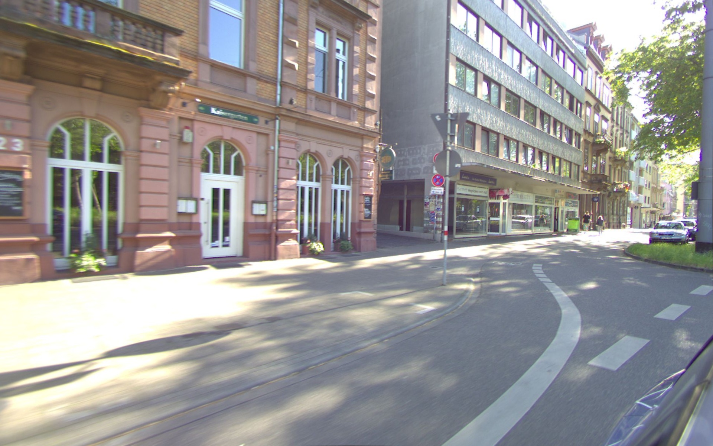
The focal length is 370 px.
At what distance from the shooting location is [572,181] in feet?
104

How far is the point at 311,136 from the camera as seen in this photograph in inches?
471

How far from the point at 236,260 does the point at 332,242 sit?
13.2 feet

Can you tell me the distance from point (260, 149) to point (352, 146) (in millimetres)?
3665

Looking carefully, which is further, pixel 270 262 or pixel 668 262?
pixel 668 262

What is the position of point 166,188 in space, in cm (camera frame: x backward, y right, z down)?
(-887, -446, -70)

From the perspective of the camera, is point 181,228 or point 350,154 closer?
point 181,228

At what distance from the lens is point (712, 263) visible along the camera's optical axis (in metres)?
11.0

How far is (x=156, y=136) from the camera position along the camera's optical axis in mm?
8669

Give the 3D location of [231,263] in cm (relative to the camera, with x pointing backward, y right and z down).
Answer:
(-940, -307, 110)

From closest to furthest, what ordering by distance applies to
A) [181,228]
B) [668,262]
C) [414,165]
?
1. [181,228]
2. [668,262]
3. [414,165]

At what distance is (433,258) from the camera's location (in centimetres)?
1213

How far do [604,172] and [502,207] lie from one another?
21.1m

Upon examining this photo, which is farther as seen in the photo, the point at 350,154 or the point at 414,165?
the point at 414,165

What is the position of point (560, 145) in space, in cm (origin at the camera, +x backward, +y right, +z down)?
(-2925, 1660, -561)

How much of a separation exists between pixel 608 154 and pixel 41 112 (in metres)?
49.4

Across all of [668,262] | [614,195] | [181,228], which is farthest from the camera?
[614,195]

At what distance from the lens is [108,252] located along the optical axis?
27.6ft

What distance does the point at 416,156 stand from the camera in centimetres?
1891

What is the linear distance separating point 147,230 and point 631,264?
13991mm

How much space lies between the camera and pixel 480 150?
19906 millimetres

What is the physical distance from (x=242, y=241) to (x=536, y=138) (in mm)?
22594

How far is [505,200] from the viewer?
78.6ft
